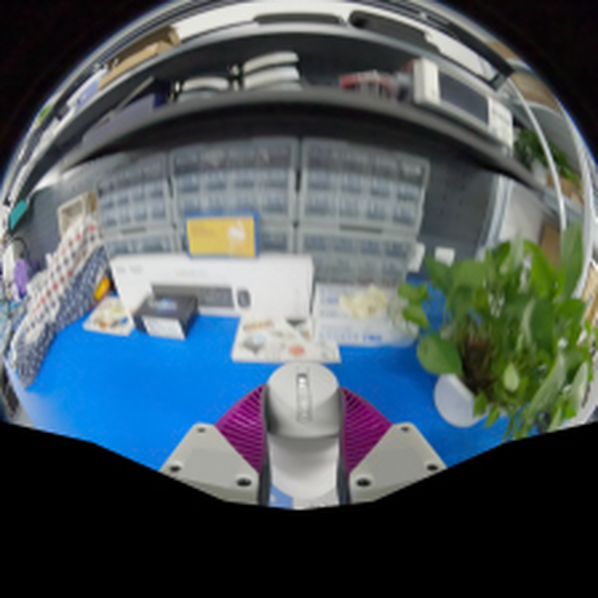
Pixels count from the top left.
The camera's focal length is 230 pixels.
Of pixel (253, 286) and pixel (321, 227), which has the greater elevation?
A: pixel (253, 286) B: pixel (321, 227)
B

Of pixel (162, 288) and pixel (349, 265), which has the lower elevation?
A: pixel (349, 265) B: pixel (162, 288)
B

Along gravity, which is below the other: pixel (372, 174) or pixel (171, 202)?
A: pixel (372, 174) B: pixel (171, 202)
B

